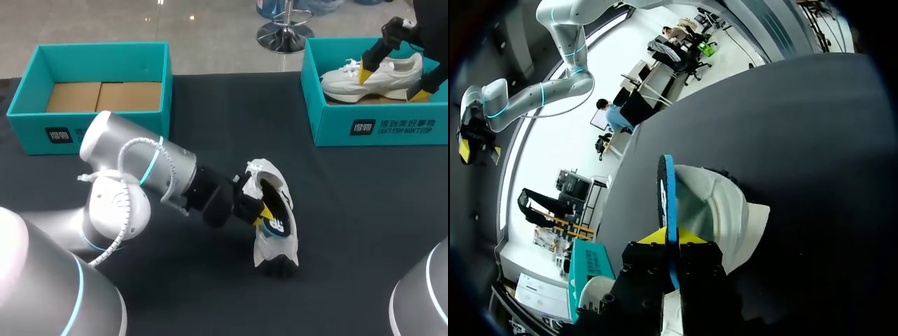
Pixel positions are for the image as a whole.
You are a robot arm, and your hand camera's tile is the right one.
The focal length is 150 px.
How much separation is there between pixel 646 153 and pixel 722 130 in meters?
0.34

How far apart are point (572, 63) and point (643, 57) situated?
354.6 centimetres

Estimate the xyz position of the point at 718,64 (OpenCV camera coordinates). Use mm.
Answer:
(792, -1855, 1988)

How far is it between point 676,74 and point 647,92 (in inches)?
48.72

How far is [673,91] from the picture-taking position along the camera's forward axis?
312.3 centimetres

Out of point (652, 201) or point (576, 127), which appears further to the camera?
point (576, 127)

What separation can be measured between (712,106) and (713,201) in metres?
0.28

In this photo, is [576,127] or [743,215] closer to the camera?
[743,215]

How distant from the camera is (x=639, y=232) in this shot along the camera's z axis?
1.163 feet

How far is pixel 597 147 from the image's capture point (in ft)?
8.38

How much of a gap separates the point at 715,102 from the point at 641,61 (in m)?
3.59

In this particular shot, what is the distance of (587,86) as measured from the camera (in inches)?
17.59

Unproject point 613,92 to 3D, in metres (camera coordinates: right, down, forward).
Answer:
(-1.271, -1.692, 2.668)

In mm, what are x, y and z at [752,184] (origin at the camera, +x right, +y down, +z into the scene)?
(105, 18, 176)

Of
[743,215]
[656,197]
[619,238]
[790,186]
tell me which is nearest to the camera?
[743,215]

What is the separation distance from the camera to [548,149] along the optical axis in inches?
82.09

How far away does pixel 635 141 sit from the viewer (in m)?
0.73

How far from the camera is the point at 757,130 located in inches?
7.73

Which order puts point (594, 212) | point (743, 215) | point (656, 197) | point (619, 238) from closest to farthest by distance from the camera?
point (743, 215) → point (656, 197) → point (619, 238) → point (594, 212)

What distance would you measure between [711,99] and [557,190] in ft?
9.92

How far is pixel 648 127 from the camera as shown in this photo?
65.8cm

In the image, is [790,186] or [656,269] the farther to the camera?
[790,186]

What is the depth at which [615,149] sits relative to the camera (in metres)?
2.41
